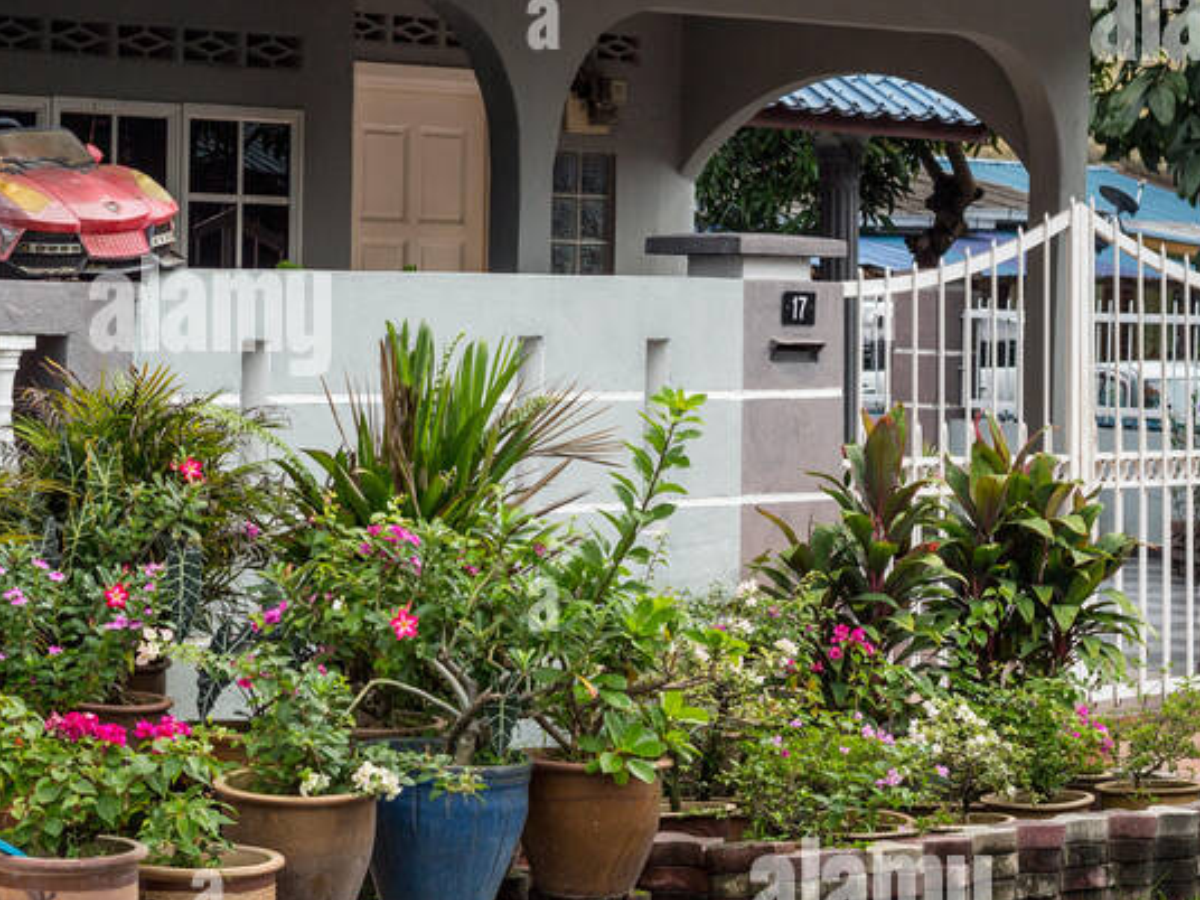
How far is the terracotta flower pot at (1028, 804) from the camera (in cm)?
1020.3
